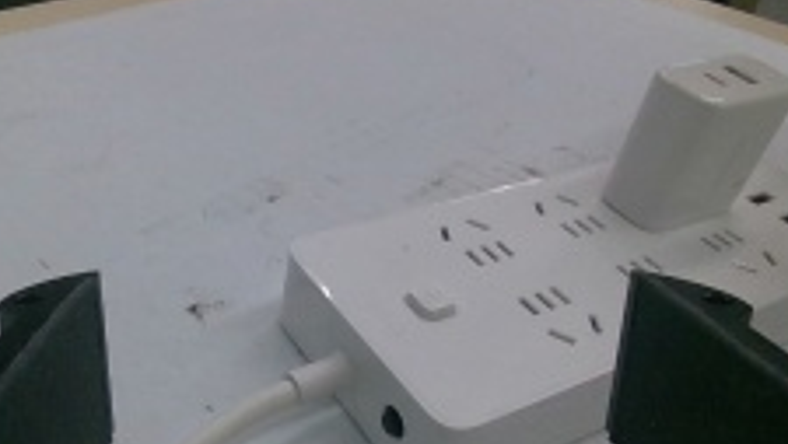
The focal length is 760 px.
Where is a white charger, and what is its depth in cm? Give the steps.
Position in the image: (719, 99)
Opposite edges: (644, 229), (743, 56)
Size in the image = sqrt((743 - 644)^2 + (229 - 56)^2) = 199 px
Real size ≈ 6.4 cm
Distance from the camera = focal length * real size / size in the image = 760 * 6.4 / 199 = 24.4 cm
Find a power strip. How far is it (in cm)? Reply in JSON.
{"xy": [460, 291], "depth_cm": 22.5}
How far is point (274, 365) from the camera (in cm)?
23.7
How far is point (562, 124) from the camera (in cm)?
38.7
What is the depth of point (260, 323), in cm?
25.1
